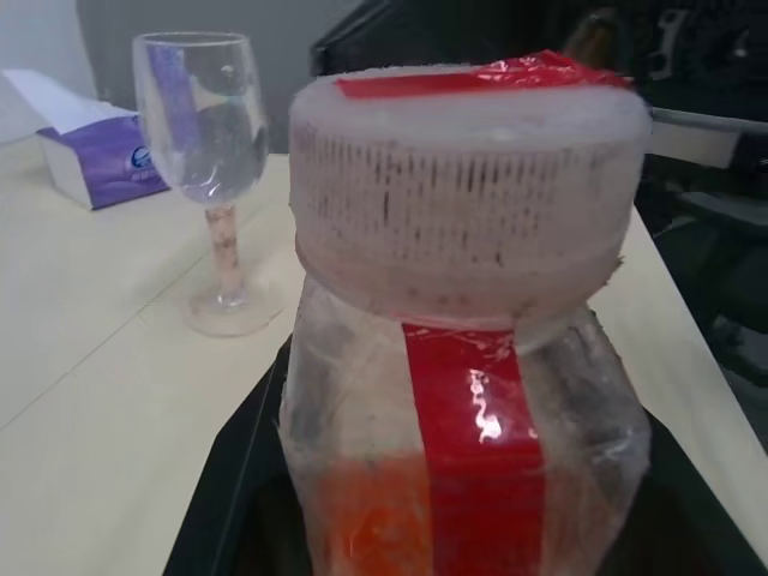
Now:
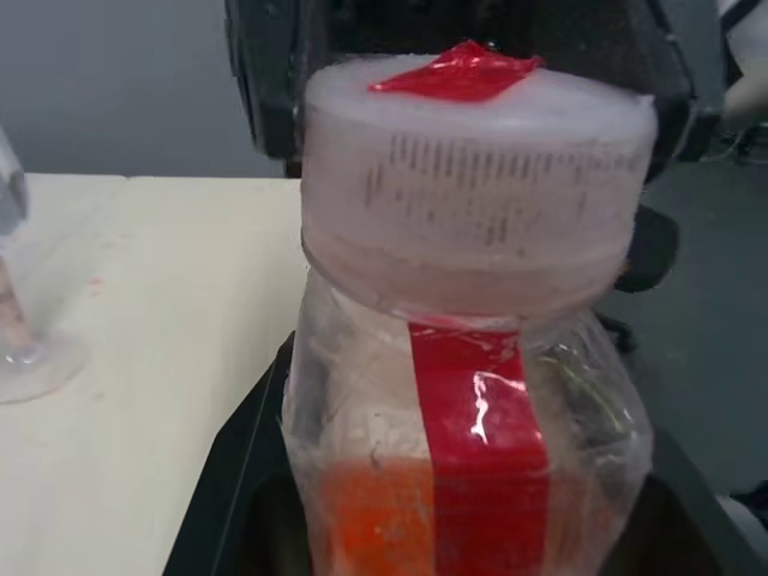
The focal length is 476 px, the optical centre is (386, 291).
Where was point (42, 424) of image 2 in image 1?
[240, 361]
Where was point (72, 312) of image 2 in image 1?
[268, 270]
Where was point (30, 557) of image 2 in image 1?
hidden
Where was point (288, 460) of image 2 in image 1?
on the gripper
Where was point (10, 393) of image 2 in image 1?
[217, 328]
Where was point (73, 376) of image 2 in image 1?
[267, 325]
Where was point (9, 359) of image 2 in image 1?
[219, 299]
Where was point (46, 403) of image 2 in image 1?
[244, 344]
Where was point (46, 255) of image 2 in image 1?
[248, 218]
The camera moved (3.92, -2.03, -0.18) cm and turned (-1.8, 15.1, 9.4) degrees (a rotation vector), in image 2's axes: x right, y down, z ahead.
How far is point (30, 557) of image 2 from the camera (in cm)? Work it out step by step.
Match in image 1: hidden, so can't triangulate
Depth ≈ 20.8 cm
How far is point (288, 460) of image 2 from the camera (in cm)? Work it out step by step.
Match in image 1: it moves with the camera, so can't triangulate
Depth ≈ 5.9 cm
